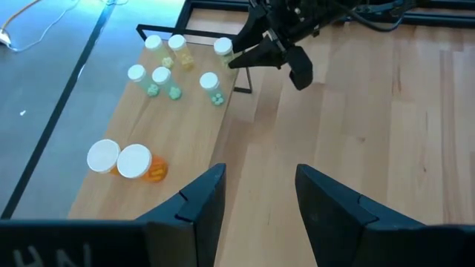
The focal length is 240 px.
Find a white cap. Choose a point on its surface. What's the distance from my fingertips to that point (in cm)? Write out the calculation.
Where the fingertips would meet: at (261, 178), depth ~ 11.0 cm
White cap: at (102, 154), depth ~ 32.3 cm
Ahead = object depth - fingertip depth = 32.3 - 11.0 = 21.3 cm
Right of the fingertips ~ -19.5 cm
Down from the fingertips ~ 0.6 cm
Total distance = sqrt(ahead**2 + right**2 + down**2) = sqrt(21.3**2 + (-19.5)**2 + 0.6**2) = 28.9 cm
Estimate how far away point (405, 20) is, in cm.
57.1
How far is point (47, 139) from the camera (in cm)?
153.5
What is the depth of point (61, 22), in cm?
193.3
